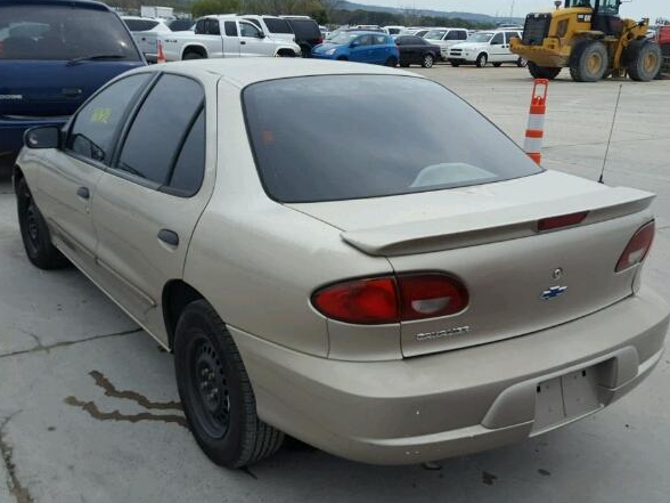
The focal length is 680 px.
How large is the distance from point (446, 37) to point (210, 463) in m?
36.2

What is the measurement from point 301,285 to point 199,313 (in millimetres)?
622

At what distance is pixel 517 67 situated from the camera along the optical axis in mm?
35041

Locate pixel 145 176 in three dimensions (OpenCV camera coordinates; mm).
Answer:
(-862, -341, 3095)

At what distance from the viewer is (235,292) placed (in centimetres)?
232

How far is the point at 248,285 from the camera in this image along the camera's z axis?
89.1 inches

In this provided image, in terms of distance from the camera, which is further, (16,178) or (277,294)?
(16,178)

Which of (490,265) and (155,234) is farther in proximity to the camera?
(155,234)

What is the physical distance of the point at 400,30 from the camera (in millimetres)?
42463

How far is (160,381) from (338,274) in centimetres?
169

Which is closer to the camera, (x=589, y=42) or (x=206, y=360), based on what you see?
(x=206, y=360)

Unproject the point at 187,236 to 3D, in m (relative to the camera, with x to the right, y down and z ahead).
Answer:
(-0.56, -0.06, 2.59)

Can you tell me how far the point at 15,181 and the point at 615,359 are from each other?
14.1 feet

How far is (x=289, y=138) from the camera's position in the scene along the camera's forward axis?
8.73ft

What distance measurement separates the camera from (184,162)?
2.84 metres

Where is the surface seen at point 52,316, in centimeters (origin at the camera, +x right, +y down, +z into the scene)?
(-169, 39, 408)

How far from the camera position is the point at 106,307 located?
13.9 ft

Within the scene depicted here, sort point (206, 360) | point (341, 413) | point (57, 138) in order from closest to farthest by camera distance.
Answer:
point (341, 413) < point (206, 360) < point (57, 138)

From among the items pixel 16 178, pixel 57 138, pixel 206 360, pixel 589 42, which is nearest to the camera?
pixel 206 360

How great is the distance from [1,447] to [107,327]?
48.1 inches

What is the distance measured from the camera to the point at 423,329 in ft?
6.83

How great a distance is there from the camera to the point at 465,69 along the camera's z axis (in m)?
32.5

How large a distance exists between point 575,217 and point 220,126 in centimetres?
138
